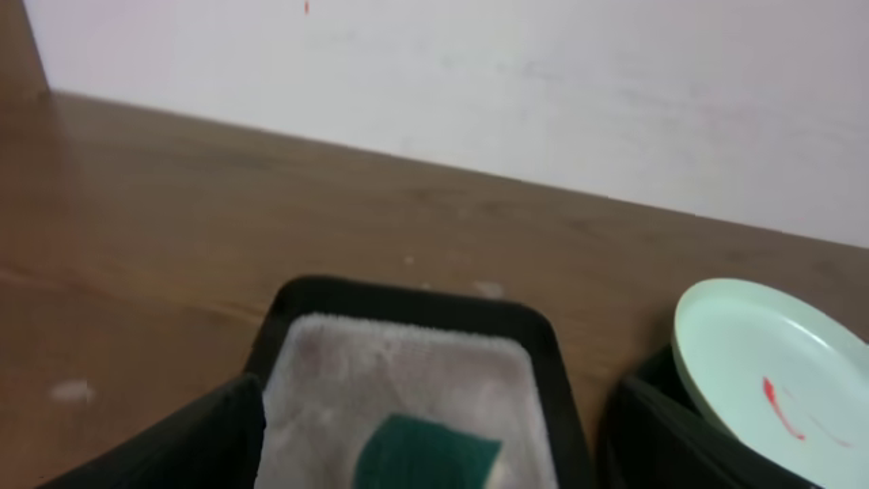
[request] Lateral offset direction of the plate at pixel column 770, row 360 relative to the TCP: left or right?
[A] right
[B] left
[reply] A
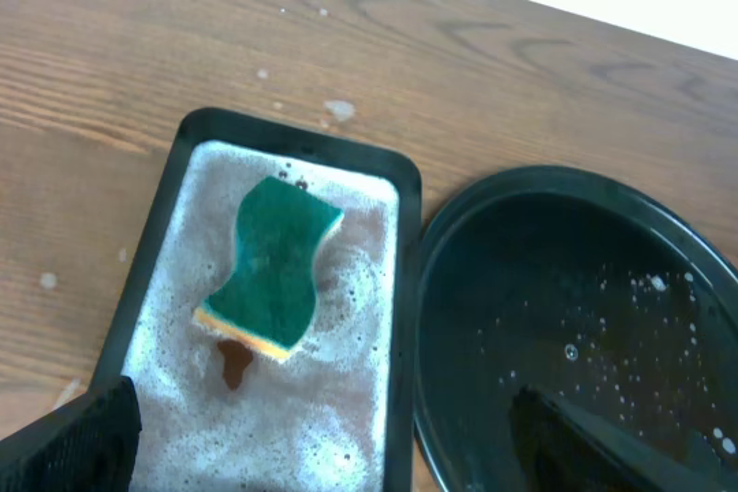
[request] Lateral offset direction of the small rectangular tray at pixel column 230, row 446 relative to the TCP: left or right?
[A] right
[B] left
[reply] B
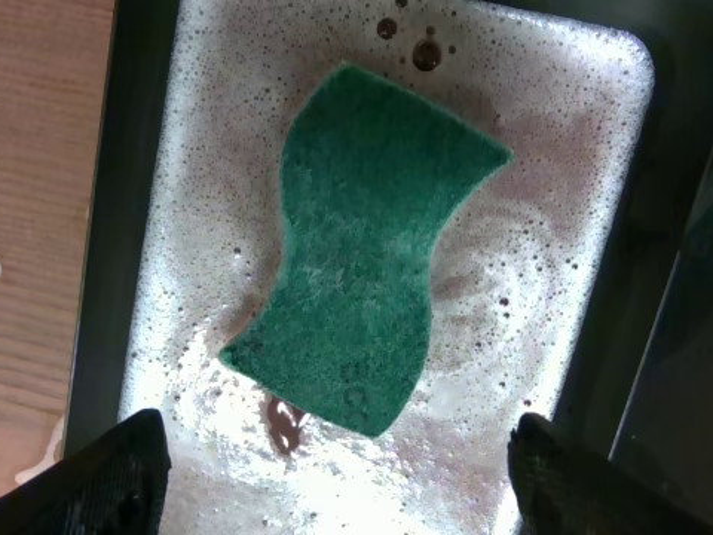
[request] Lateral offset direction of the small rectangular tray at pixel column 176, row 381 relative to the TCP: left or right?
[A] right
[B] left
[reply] B
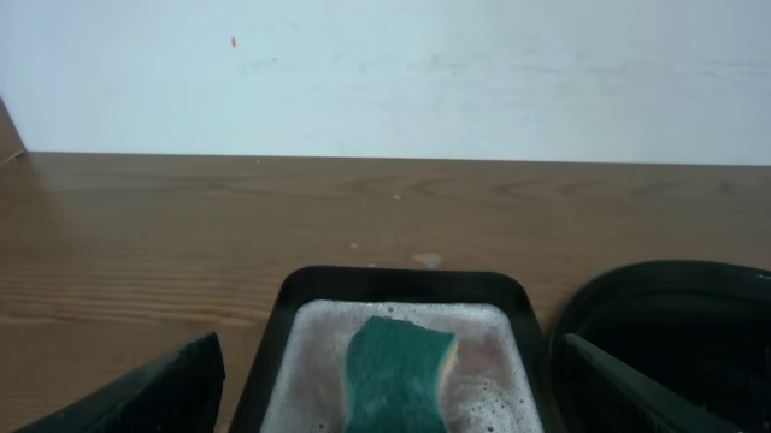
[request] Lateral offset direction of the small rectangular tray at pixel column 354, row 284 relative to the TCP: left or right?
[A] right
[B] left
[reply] B
